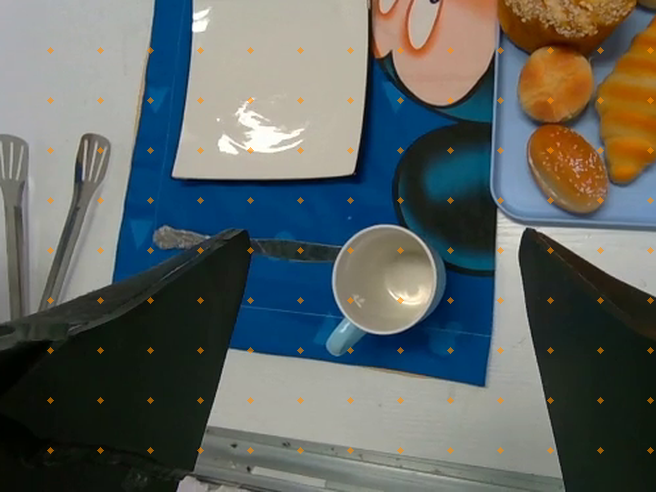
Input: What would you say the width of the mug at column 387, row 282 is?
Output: ~8.8 centimeters
